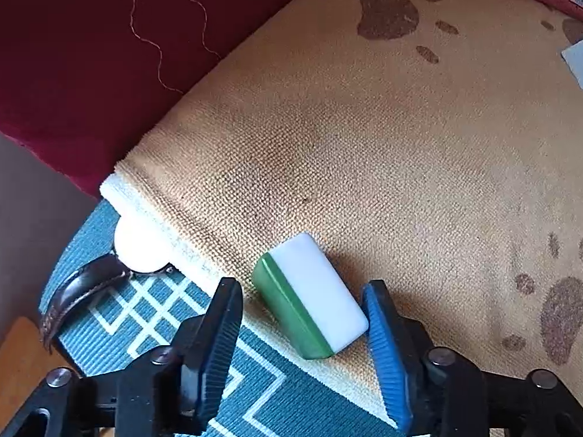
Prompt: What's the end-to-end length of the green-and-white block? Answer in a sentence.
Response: The length of the green-and-white block is about 4.1cm.

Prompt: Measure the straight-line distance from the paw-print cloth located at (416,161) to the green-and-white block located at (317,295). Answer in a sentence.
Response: Measured in 3D, the distance from the paw-print cloth to the green-and-white block is 7.8cm.

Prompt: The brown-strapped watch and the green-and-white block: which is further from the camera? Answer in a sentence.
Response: In terms of distance to the camera, between the brown-strapped watch and the green-and-white block the larger belongs to the brown-strapped watch.

